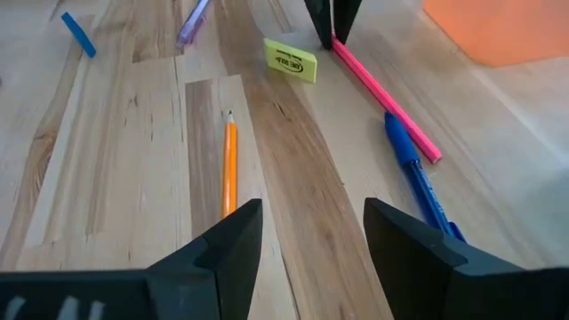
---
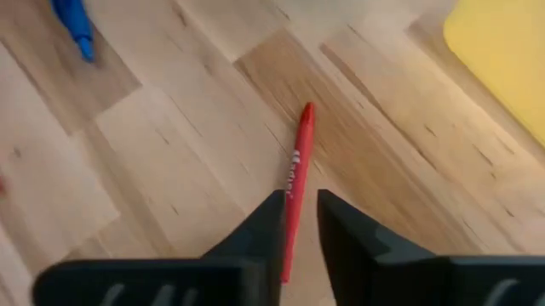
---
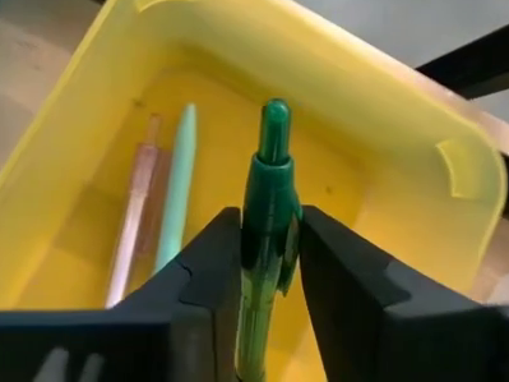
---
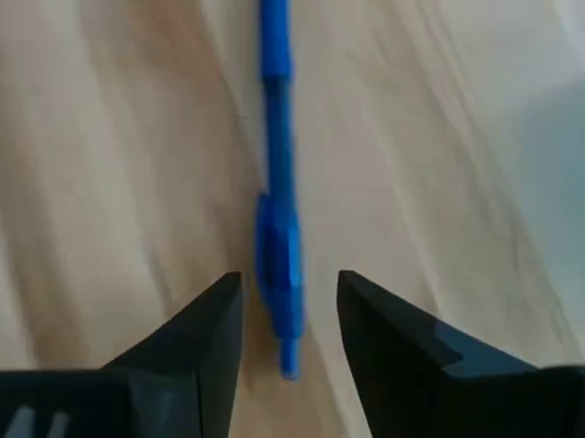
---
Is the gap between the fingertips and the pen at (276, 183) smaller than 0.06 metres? yes
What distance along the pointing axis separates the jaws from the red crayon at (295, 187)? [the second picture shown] 0.020 metres
